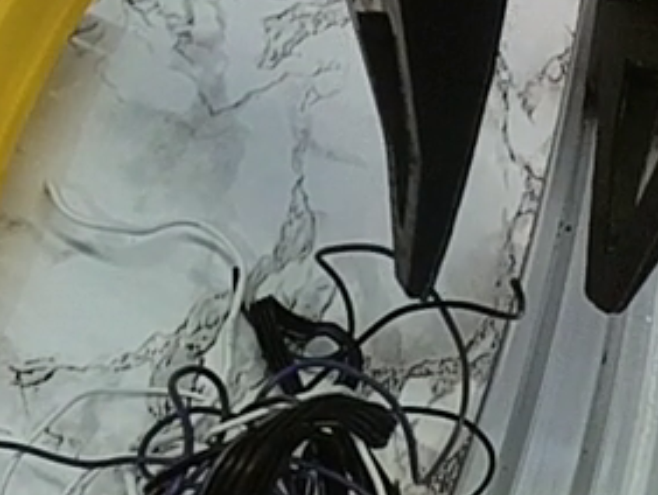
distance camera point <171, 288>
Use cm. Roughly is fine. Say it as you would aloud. twenty-four centimetres
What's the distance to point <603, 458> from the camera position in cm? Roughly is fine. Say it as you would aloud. twenty-six centimetres
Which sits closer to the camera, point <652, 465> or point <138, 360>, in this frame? point <138, 360>
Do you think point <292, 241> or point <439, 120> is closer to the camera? point <439, 120>
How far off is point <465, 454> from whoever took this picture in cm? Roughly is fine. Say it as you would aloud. twenty-five centimetres
